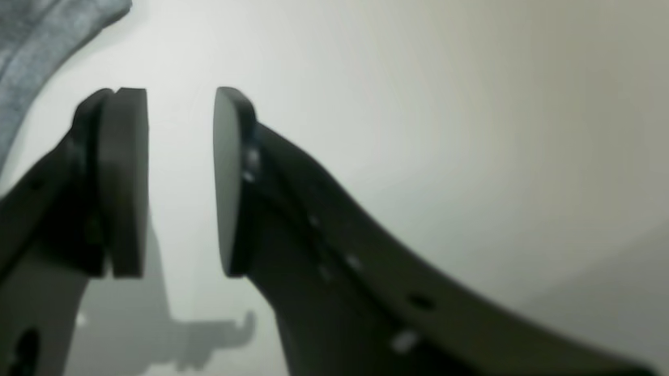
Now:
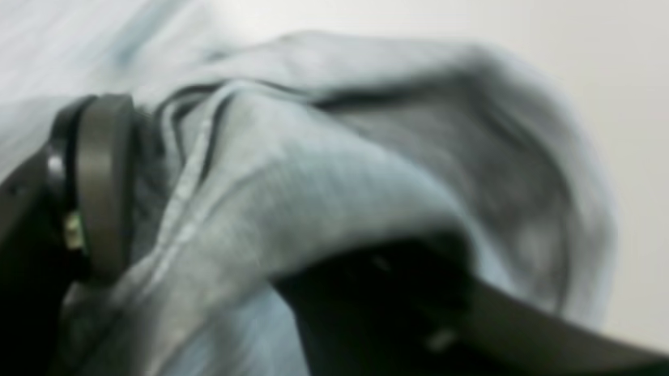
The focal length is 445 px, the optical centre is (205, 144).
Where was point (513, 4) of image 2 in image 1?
out of view
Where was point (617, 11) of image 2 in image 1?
out of view
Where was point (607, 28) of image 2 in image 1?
out of view
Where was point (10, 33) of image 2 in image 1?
out of view
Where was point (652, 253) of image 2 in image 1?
out of view
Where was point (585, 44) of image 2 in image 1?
out of view
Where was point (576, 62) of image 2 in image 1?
out of view
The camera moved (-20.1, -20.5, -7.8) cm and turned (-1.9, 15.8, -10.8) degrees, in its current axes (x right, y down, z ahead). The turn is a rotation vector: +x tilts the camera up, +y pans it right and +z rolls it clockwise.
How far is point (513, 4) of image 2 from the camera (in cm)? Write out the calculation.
Match in image 1: out of view, so can't triangulate
Estimated depth ≈ 22.5 cm
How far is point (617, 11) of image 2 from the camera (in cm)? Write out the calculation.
Match in image 1: out of view, so can't triangulate
Estimated depth ≈ 26.7 cm
